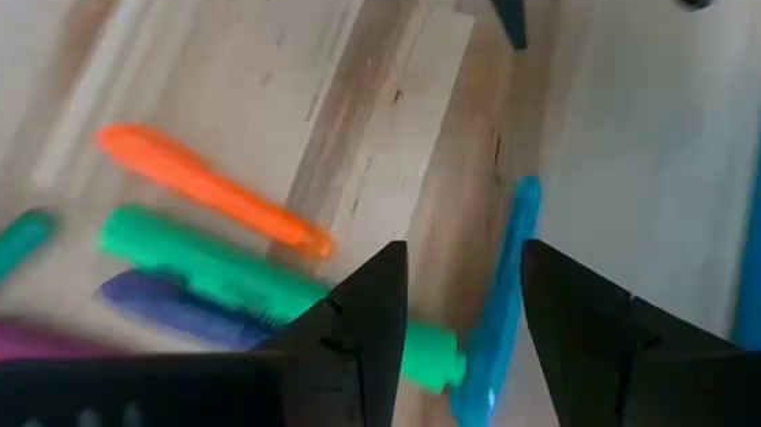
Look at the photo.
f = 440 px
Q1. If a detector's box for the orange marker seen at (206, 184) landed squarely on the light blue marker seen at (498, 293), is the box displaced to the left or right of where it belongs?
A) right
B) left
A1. A

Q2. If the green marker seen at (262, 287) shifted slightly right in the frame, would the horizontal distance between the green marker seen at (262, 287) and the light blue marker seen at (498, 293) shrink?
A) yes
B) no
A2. A

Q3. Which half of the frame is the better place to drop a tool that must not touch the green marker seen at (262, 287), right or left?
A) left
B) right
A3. B

